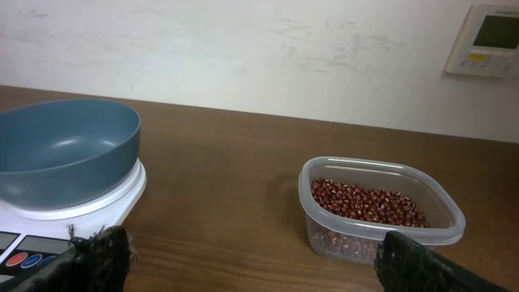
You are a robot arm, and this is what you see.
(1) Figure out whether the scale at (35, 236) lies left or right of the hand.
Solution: left
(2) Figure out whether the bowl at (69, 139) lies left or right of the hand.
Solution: left
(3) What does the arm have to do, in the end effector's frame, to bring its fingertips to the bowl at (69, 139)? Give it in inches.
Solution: left by 10.1 / down by 2.7 / forward by 9.9
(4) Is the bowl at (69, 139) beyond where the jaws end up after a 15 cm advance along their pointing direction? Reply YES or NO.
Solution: YES
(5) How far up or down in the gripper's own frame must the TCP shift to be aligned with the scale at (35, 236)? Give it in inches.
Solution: down by 4.7
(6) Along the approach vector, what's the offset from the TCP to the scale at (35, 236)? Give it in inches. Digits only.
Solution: 4.9
